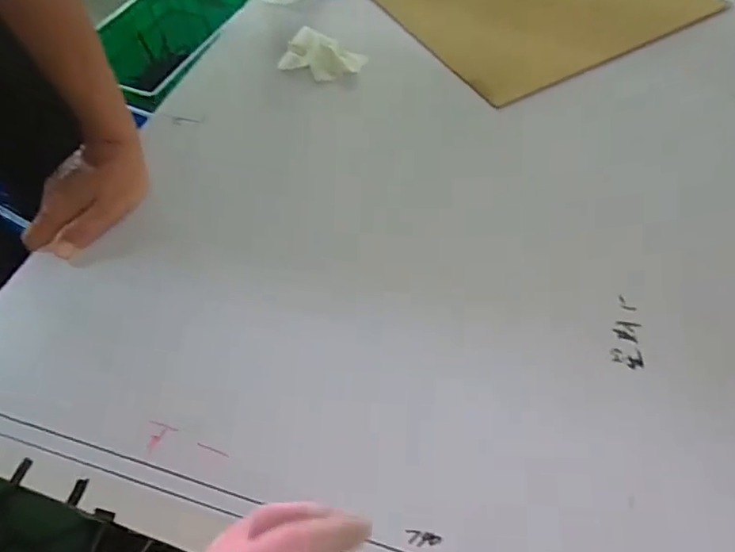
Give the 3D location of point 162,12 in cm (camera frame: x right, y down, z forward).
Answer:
(-68.5, -88.1, 176.4)

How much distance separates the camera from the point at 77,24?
480 mm

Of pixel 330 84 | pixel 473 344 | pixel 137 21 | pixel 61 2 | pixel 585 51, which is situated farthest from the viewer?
pixel 137 21

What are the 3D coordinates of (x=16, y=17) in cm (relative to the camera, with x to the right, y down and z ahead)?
(-29.9, -22.0, 44.8)

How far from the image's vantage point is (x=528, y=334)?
0.572m

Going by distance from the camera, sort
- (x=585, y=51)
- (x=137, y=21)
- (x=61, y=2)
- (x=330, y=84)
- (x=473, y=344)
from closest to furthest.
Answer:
(x=61, y=2), (x=473, y=344), (x=330, y=84), (x=585, y=51), (x=137, y=21)

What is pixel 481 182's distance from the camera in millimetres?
606

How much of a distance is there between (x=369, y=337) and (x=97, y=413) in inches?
11.12

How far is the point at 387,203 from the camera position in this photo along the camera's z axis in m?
0.607

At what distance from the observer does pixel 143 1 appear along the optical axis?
1.689 metres

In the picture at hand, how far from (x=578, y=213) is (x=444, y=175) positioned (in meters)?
0.153

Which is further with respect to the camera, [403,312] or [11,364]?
[403,312]

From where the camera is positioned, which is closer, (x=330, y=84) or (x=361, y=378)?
(x=361, y=378)

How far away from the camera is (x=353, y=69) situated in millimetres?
628

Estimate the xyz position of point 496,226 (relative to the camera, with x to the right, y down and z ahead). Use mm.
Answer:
(147, -56, 601)

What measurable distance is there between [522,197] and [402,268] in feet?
0.514

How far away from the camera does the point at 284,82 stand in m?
0.668

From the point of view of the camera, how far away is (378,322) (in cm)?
58.3

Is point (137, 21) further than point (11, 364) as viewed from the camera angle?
Yes

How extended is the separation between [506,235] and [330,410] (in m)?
0.274

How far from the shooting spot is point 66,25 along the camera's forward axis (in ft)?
1.548

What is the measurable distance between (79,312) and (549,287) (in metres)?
0.480

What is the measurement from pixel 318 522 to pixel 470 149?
456 mm
